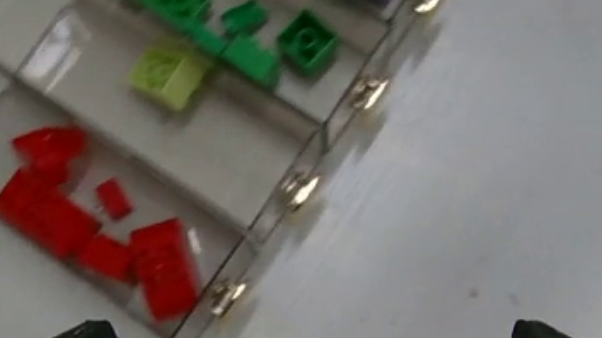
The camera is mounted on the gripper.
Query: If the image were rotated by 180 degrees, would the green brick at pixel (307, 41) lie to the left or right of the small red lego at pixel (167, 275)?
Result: left
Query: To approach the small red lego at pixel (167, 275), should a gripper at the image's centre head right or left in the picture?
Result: left
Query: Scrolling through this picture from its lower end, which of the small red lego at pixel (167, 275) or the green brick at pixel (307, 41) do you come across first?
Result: the small red lego
